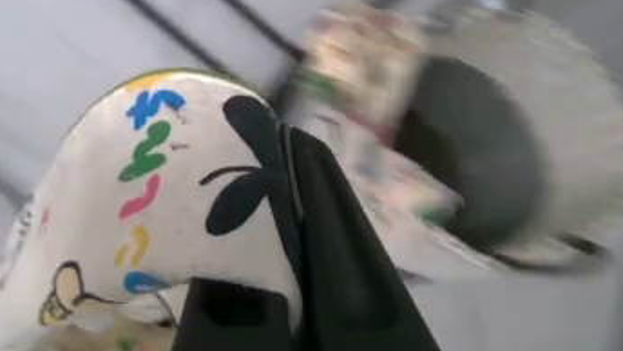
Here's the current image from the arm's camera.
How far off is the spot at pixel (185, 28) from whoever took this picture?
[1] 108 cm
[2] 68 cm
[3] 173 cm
[1] 108 cm
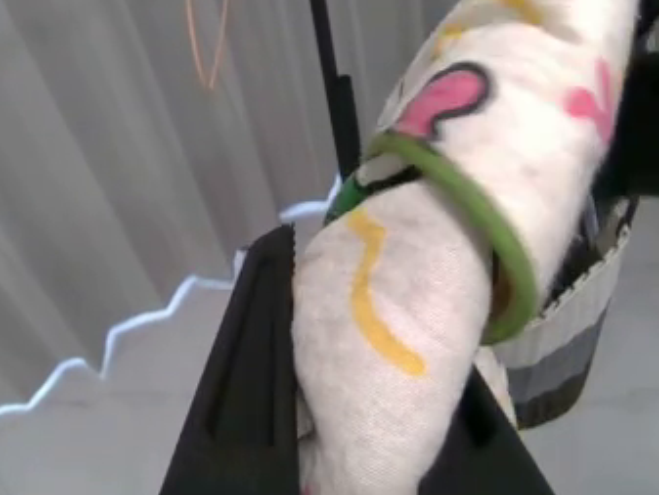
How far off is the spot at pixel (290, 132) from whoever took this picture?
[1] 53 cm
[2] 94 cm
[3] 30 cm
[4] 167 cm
[4] 167 cm
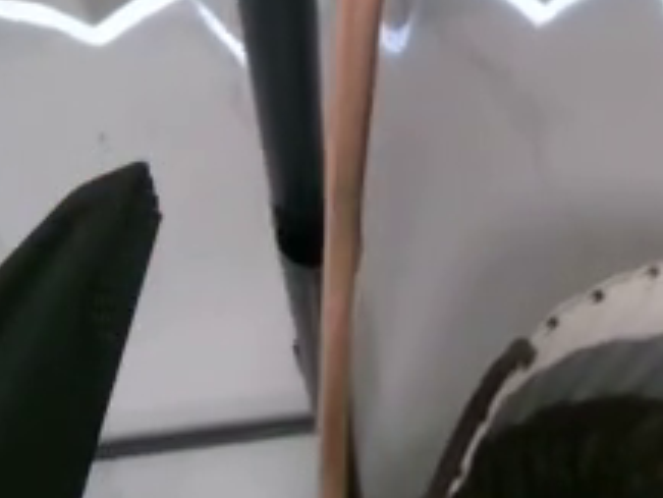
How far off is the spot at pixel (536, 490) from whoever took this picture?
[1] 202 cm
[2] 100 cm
[2] 100 cm
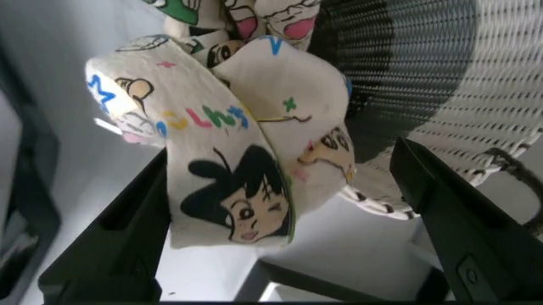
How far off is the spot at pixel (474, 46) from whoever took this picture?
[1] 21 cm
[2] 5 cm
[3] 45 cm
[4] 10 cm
[3] 45 cm
